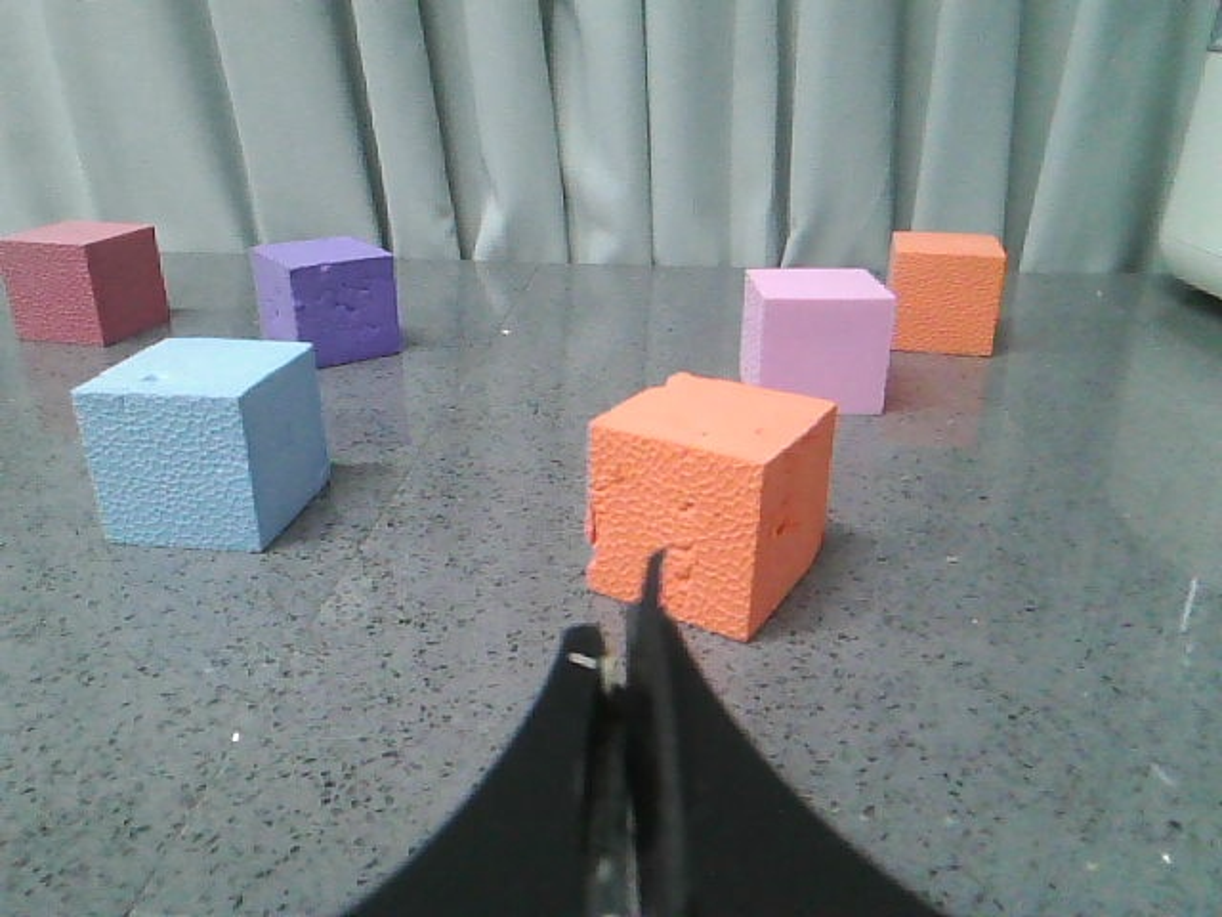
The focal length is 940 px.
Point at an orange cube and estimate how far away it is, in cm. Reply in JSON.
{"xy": [711, 469], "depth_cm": 27.3}
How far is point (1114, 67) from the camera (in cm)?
68.6
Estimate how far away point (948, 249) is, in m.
0.543
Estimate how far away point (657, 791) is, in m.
0.078
